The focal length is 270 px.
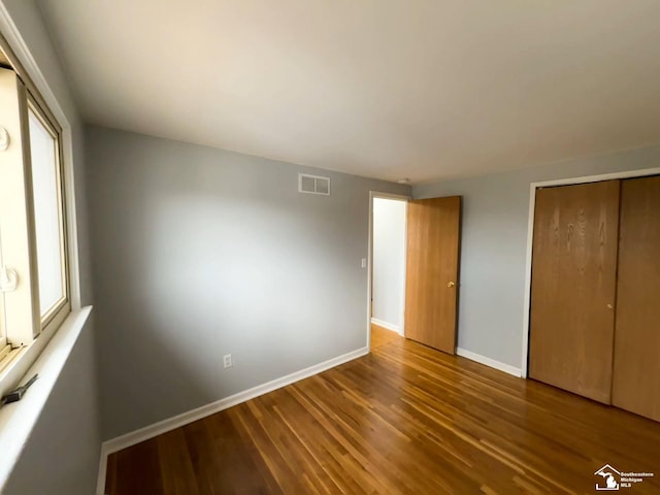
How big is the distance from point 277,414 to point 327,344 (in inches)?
36.6

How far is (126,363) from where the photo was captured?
1936 millimetres

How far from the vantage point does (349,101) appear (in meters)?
1.48

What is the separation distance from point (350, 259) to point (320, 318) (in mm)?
763

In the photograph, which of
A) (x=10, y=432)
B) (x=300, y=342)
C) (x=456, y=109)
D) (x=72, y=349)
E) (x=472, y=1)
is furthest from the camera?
(x=300, y=342)

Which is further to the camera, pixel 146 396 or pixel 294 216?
pixel 294 216

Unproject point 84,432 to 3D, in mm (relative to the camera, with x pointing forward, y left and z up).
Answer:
(1226, 1108, -834)

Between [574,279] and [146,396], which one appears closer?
[146,396]

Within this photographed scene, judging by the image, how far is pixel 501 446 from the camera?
6.43 feet

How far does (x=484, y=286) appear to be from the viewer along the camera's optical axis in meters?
3.19

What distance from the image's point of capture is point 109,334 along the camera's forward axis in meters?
1.87

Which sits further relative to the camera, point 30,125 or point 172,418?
point 172,418

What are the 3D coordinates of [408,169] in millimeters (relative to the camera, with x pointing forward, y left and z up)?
(2947, -855, 844)

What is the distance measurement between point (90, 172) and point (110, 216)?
29cm

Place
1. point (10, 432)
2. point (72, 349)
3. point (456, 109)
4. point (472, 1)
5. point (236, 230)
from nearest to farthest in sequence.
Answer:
point (10, 432) → point (472, 1) → point (72, 349) → point (456, 109) → point (236, 230)

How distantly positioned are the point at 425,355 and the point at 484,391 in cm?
84

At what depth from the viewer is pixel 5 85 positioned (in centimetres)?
79

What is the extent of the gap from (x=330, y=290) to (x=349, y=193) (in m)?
1.14

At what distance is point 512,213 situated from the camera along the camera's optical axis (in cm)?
295

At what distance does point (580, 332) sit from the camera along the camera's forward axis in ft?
8.41

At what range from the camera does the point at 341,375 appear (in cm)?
294

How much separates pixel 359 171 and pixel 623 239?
2.43 metres

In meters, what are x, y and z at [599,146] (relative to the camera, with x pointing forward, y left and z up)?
(2.21, -2.19, 0.82)
